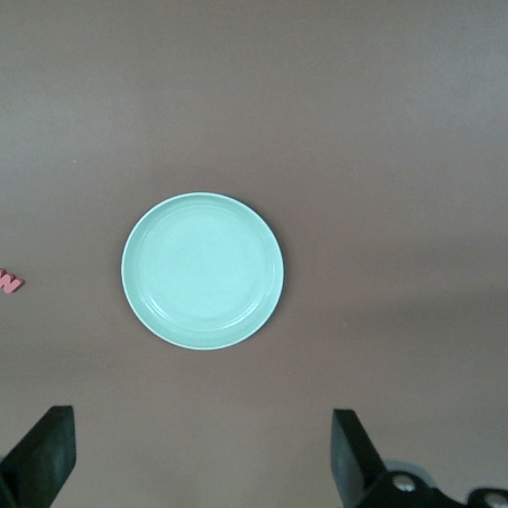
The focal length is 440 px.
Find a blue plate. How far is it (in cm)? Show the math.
Position in the image: (201, 257)
Edges: (131, 306), (273, 235)
Apparent span = sqrt((273 - 131)**2 + (306 - 235)**2) = 159 px
Physical span ~ 19.8 cm
Depth = focal length * physical span / apparent span = 440 * 19.8 / 159 = 54.8 cm
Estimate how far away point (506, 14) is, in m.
0.49
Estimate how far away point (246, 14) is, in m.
0.50
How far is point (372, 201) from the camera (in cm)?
53.7
